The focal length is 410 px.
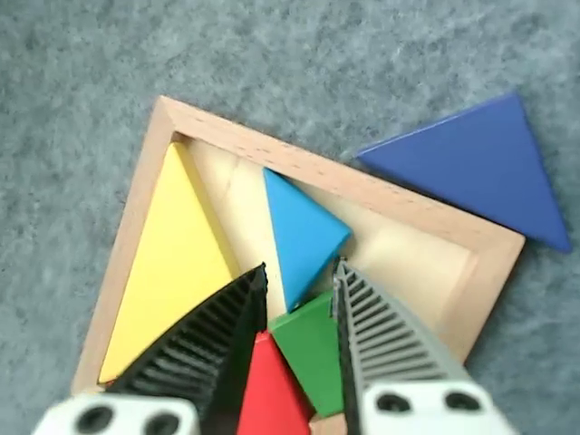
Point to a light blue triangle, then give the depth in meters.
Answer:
[299, 231], 0.128 meters

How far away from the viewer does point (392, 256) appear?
131 mm

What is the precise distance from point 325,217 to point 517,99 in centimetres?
6.1

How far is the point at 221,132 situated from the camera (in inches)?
5.24

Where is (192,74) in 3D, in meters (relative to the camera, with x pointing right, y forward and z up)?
(-0.033, 0.143, 0.049)

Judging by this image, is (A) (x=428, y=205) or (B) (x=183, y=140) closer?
(A) (x=428, y=205)

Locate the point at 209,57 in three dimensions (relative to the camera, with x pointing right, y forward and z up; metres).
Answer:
(-0.027, 0.140, 0.055)

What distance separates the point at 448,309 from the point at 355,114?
6.7cm

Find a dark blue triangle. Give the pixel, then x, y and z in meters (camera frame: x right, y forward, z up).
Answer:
[476, 167], at (0.053, 0.116, 0.014)

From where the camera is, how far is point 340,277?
0.116 m

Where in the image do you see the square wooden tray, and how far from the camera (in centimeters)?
(408,204), 12.1 centimeters

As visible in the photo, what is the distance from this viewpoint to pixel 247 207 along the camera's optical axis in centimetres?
14.1

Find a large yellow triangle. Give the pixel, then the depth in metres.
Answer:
(173, 263), 0.142 metres

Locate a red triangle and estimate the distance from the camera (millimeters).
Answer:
[273, 391], 137 millimeters

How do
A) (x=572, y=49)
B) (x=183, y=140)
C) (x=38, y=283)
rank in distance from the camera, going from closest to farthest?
(x=572, y=49) → (x=183, y=140) → (x=38, y=283)

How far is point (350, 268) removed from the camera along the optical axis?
11.7cm

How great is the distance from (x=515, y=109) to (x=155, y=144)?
0.111m

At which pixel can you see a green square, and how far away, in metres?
(313, 348), 0.132 metres

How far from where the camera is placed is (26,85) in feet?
0.523

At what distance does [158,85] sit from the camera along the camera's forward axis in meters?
0.146

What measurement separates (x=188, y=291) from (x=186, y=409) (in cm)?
7.2

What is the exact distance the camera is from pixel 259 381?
0.454ft
